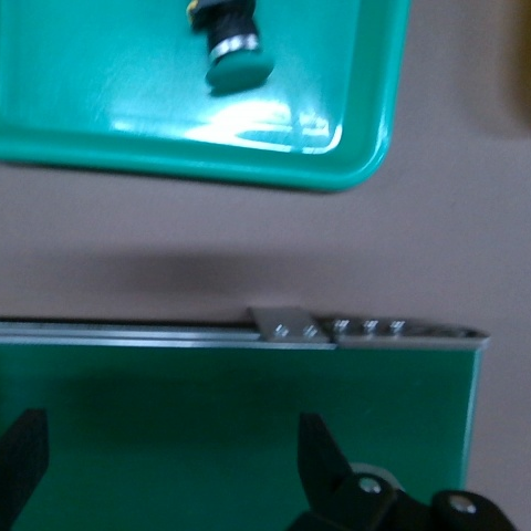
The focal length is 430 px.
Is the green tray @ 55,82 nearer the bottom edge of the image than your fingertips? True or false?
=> false
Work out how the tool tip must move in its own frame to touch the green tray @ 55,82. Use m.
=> left: 0.079 m, up: 0.160 m, forward: 0.115 m
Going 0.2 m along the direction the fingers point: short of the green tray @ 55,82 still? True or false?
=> false
